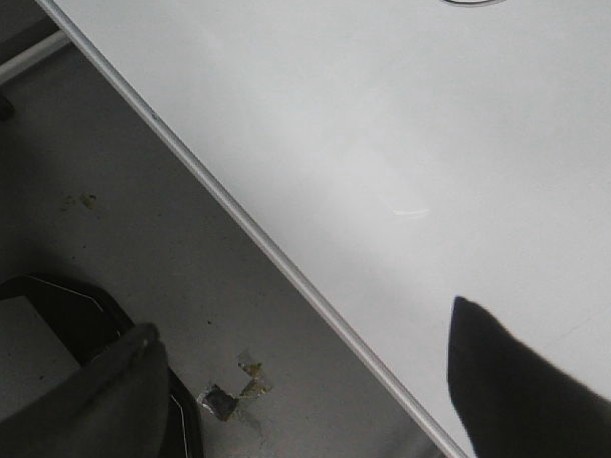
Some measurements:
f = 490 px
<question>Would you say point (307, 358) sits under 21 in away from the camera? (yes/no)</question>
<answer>no</answer>
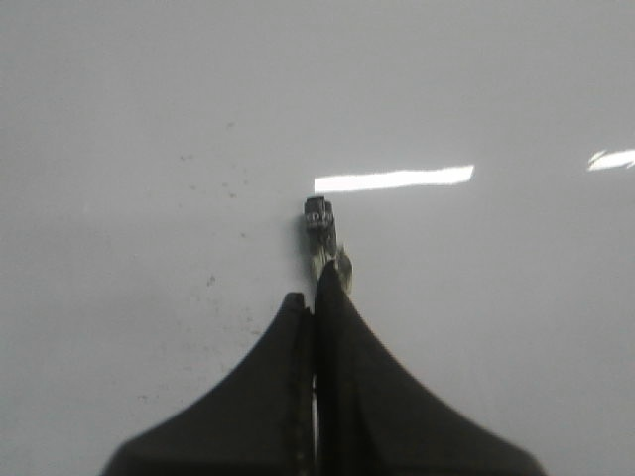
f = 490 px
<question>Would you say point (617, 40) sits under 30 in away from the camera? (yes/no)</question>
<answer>yes</answer>
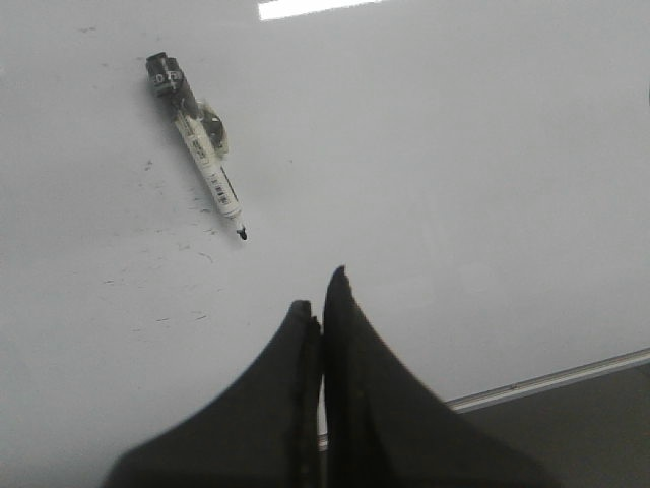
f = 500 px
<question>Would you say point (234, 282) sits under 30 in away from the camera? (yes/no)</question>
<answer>yes</answer>
